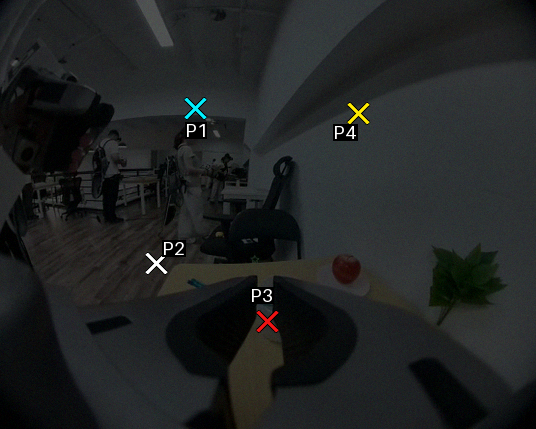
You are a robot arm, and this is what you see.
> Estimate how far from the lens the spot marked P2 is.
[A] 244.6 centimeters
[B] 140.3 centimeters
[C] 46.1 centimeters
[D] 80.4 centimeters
B
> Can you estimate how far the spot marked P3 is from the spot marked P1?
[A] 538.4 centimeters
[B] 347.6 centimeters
B
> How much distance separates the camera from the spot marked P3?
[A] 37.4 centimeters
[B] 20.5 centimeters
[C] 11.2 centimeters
B
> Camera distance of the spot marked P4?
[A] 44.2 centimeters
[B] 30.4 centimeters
A
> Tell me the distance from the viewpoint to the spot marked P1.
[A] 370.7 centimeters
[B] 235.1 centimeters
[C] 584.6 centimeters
B
